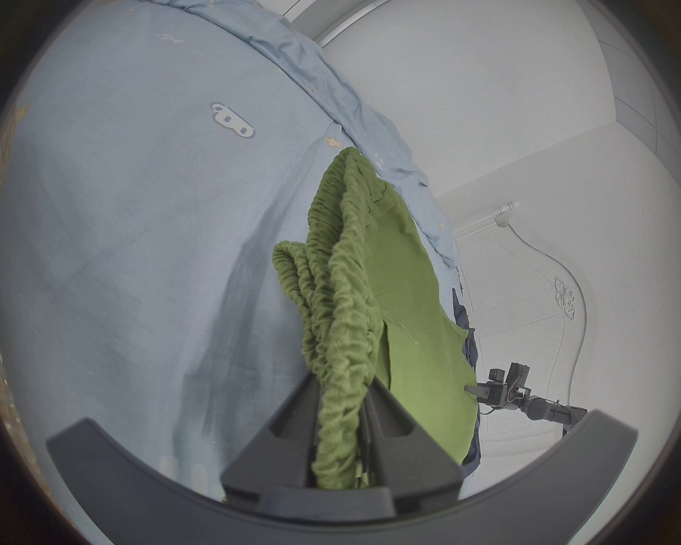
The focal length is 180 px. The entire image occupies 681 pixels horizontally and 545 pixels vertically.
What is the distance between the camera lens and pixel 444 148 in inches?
46.50

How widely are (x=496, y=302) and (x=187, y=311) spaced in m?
1.186

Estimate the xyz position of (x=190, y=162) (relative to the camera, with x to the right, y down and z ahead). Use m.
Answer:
(-0.098, -0.073, 0.088)

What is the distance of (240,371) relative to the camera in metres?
0.079

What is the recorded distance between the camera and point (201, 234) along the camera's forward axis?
86 millimetres

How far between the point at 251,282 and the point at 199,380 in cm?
5.8

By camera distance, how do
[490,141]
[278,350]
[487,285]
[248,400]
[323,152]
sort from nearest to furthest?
[248,400]
[278,350]
[323,152]
[487,285]
[490,141]

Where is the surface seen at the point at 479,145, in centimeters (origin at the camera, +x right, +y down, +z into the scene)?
(113.8, -104.2, 108.5)

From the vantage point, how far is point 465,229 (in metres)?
1.130

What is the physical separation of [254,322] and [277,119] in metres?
0.229

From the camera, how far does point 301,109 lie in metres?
0.232

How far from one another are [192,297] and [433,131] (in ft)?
5.493

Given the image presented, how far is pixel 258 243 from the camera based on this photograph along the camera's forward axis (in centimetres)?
11.2

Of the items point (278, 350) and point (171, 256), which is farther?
point (278, 350)

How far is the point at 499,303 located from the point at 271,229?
113.9 cm

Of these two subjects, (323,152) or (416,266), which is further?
(323,152)

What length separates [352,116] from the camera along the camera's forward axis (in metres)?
0.346

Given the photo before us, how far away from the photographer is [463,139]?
1082mm

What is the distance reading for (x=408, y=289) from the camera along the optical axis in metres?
0.165

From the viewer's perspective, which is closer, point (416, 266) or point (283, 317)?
point (283, 317)

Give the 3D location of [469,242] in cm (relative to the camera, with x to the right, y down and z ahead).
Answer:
(86.5, -20.5, 107.7)

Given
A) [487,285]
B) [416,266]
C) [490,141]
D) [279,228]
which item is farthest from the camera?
[490,141]

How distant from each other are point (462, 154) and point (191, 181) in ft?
5.935
